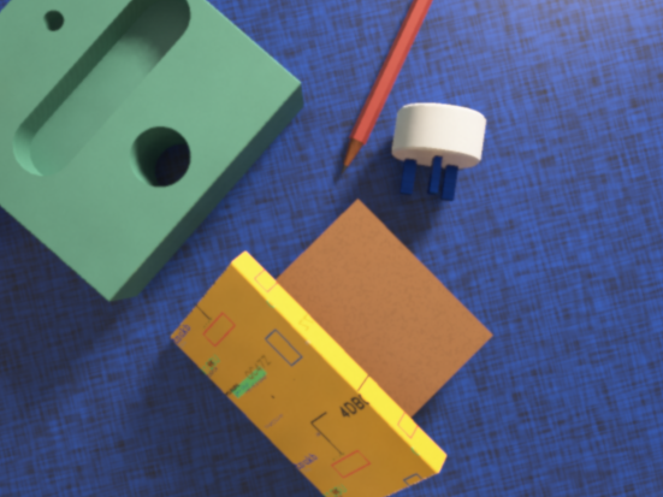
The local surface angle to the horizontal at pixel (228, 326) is 42°.
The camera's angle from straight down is 1°.
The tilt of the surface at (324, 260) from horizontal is 0°.
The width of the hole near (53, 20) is 1.0 cm.
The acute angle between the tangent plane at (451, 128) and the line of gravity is 86°.
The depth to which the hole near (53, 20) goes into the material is 1.0 cm.
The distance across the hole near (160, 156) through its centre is 2.9 cm.
